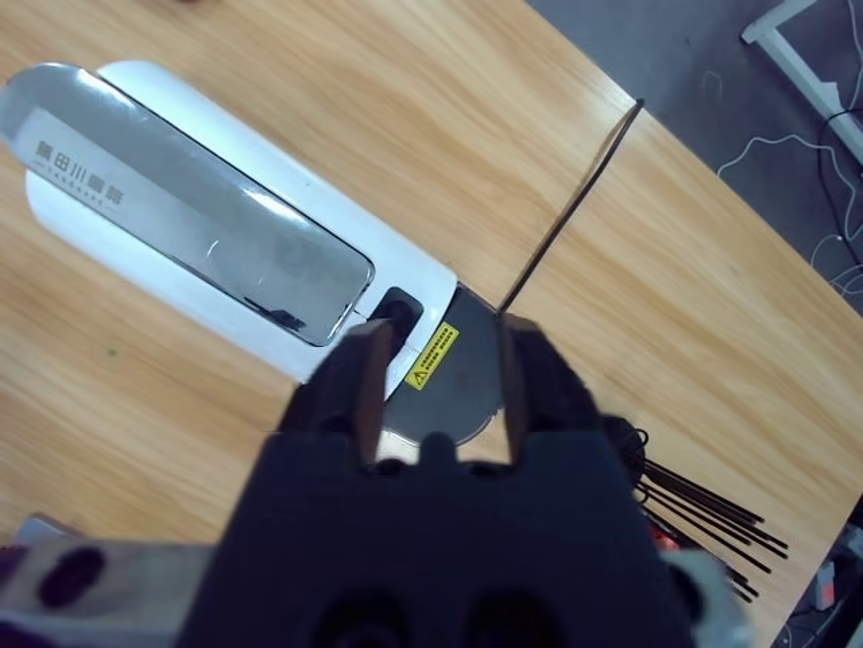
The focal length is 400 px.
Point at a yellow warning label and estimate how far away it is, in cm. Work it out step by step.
Location: (418, 381)
Edges: (412, 385), (451, 327)
Apparent span = √((451 - 412)² + (385 - 327)²) = 70 px
Actual span ≈ 4.4 cm
Distance from the camera = focal length · actual span / apparent span = 400 · 4.4 / 70 = 25.1 cm
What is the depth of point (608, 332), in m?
0.457
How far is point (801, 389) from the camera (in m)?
0.513
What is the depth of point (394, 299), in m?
0.193
